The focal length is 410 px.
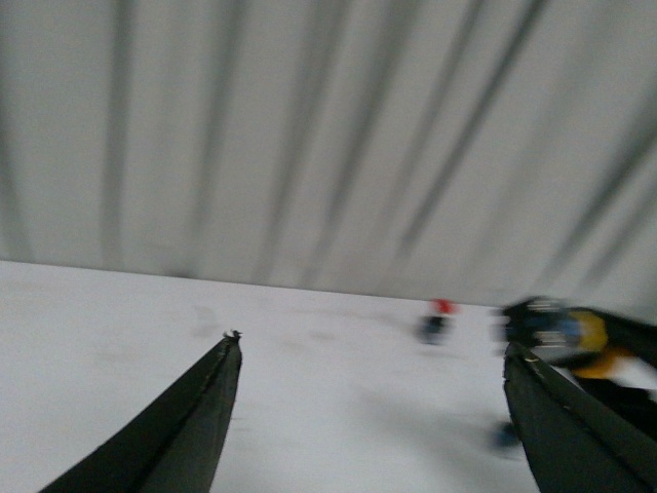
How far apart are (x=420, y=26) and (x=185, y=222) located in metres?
0.416

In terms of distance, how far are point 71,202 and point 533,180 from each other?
2.317 ft

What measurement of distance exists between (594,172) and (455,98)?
0.318 meters

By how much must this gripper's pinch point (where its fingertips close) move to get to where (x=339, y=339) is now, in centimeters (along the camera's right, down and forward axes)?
(0.7, 11.7, 54.8)

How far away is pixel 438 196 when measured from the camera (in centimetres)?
66.0

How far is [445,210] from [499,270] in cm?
20.6

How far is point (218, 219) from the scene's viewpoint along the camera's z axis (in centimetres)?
61.2

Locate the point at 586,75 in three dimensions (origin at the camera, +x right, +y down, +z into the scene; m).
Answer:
(0.373, -0.256, 0.587)

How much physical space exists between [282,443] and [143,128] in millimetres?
419

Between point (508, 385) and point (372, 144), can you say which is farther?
point (372, 144)

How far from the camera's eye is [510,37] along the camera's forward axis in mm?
532

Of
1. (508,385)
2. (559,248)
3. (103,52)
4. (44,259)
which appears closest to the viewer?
(508,385)

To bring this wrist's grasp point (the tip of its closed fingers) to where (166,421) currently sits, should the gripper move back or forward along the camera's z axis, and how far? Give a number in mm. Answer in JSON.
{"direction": "back", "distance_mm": 31}

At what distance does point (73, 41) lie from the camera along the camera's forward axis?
1.466 ft

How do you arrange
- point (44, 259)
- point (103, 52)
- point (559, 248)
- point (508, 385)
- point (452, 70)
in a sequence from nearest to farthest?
point (508, 385) → point (103, 52) → point (452, 70) → point (44, 259) → point (559, 248)

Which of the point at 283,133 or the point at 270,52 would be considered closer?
the point at 270,52

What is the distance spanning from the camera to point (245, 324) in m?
0.618

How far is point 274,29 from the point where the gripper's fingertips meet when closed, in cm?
47.5

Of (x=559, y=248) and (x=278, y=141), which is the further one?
(x=559, y=248)

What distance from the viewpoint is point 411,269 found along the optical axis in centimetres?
75.2

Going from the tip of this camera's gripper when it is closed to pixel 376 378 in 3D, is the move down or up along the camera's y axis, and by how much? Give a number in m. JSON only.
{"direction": "down", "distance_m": 0.163}

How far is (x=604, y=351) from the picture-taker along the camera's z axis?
1.019 ft

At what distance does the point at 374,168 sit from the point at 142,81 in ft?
1.061

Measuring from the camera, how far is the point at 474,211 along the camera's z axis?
693mm

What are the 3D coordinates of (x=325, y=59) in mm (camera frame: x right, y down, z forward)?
(-4, -241, 508)

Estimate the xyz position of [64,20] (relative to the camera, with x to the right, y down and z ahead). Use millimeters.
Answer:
(-285, -249, 436)

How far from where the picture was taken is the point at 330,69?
516 millimetres
